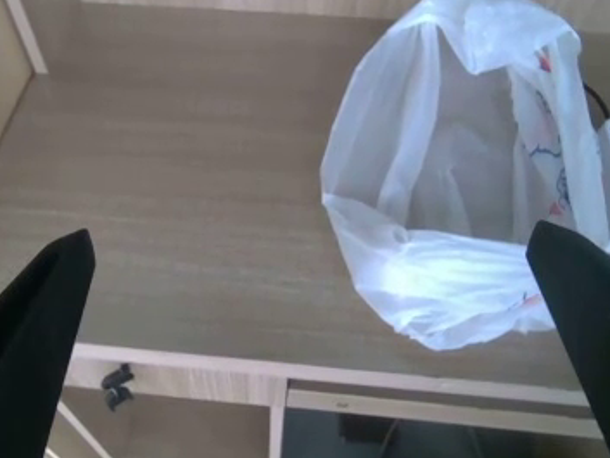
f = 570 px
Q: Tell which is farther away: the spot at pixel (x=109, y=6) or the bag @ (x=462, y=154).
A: The spot at pixel (x=109, y=6) is further.
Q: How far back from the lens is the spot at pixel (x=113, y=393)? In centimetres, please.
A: Estimated at 49.1 centimetres.
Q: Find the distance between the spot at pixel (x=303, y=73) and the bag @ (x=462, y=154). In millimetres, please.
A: Roughly 206 millimetres.
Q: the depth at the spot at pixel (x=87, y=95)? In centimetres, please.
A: That's 61.5 centimetres.
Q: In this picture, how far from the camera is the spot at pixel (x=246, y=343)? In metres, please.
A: The depth is 0.452 metres.
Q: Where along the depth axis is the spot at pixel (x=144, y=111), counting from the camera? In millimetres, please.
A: The spot at pixel (x=144, y=111) sits about 607 millimetres away.
